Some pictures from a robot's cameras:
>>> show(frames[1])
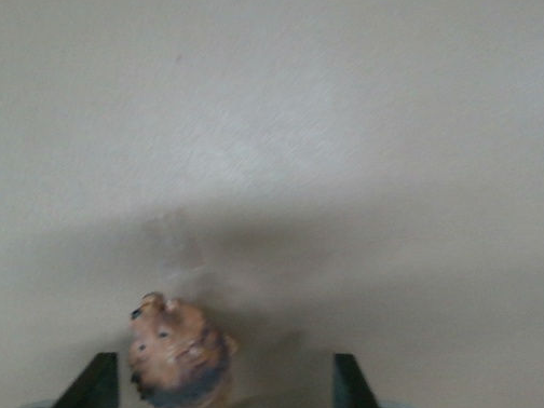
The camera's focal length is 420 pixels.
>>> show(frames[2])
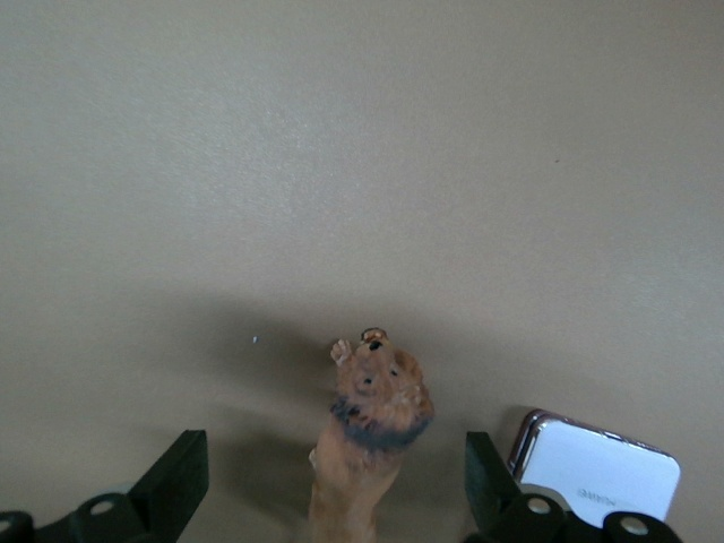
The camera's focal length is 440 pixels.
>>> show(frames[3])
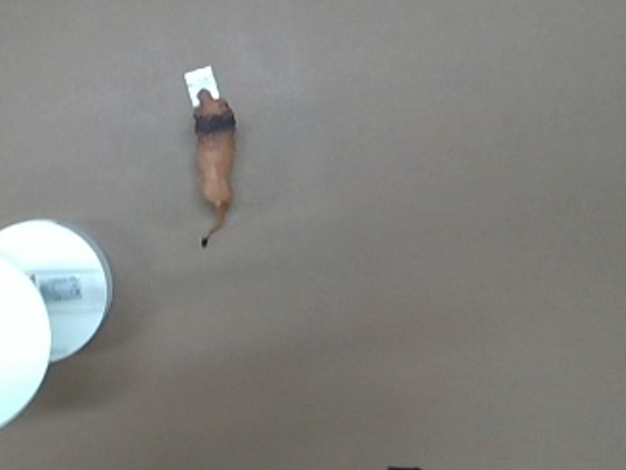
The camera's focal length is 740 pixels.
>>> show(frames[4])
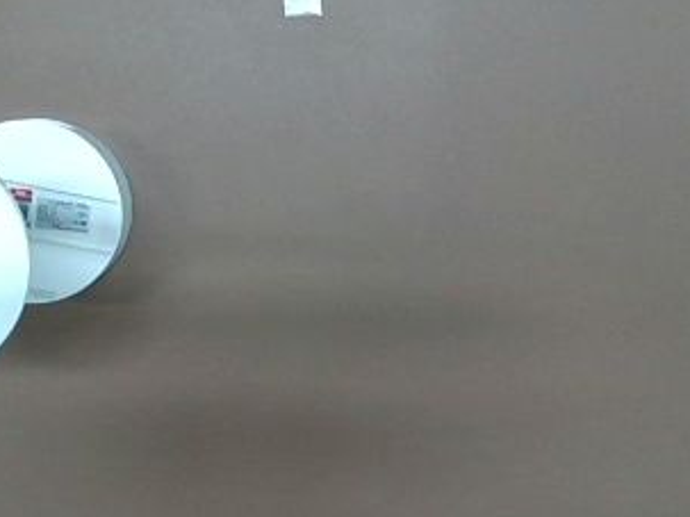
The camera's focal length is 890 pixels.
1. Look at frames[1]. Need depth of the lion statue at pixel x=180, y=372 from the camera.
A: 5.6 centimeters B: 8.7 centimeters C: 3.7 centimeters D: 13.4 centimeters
D
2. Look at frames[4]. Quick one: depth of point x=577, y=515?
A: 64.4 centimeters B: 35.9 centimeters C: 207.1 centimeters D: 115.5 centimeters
A
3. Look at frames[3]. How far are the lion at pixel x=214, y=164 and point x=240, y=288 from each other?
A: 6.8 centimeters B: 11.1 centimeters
B
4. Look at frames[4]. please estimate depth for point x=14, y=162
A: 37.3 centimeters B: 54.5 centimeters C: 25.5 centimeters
B
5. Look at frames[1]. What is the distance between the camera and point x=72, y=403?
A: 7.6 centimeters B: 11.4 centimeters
B
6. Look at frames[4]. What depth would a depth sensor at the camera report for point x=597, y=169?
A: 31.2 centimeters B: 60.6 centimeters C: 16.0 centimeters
B
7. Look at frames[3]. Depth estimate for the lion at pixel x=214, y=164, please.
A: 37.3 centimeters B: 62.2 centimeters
B
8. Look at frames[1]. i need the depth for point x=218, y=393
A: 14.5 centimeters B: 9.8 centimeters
A
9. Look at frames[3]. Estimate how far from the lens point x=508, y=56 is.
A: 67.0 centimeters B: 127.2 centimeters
A
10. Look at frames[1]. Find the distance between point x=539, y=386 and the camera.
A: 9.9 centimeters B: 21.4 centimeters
B
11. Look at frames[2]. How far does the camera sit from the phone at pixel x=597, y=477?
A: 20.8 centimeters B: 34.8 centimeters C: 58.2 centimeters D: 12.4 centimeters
A
